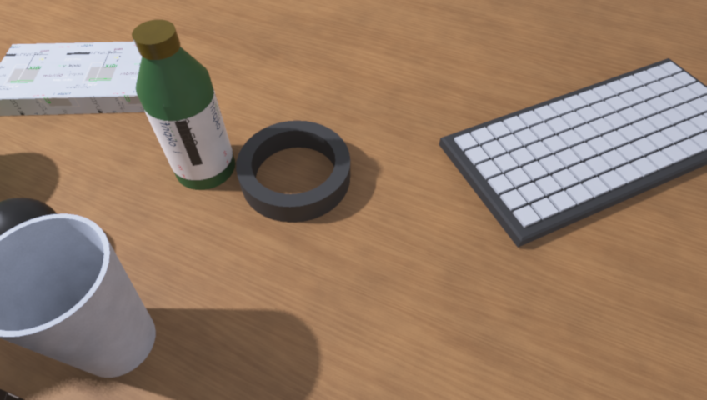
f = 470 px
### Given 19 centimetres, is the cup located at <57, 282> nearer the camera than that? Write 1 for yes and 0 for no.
0

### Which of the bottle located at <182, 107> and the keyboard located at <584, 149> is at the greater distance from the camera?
the keyboard

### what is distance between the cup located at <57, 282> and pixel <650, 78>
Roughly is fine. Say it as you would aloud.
fifty-eight centimetres

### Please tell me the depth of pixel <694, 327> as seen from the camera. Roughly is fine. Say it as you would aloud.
thirty-six centimetres

